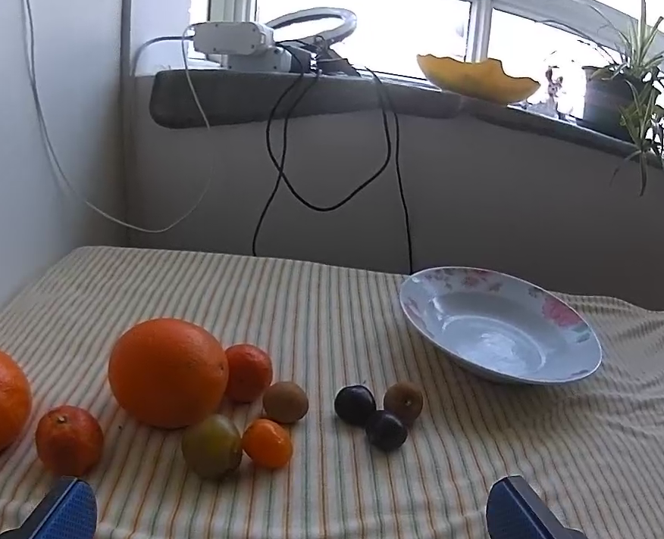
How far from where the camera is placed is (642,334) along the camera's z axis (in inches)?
17.28

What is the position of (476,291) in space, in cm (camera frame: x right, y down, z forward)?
(13.7, 1.8, 42.8)

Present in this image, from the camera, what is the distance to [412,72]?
1.319 m

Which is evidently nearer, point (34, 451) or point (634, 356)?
point (34, 451)

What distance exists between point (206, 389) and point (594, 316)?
16.67 inches

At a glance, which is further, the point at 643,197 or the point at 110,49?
the point at 643,197

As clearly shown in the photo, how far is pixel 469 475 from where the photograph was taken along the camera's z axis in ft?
0.796

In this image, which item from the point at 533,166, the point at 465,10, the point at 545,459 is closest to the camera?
the point at 545,459

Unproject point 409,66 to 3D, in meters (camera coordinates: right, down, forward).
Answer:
(0.242, -0.622, 1.313)

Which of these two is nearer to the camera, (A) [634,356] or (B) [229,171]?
(A) [634,356]

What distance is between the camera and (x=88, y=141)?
1.676ft

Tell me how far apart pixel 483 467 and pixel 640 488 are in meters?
0.121

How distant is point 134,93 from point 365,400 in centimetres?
54.4

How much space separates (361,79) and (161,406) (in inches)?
19.90

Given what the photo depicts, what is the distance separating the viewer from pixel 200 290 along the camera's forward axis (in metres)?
0.412

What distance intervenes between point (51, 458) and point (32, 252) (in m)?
0.293

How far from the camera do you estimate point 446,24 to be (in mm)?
1252

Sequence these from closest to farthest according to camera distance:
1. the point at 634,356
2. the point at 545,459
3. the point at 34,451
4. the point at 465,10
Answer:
the point at 34,451 < the point at 545,459 < the point at 634,356 < the point at 465,10

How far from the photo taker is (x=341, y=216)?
0.658 metres

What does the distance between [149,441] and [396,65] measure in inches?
52.27

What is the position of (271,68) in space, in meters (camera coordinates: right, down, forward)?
(-0.079, -0.290, 0.619)

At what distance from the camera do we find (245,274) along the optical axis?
451 mm

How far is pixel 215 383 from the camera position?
246 mm
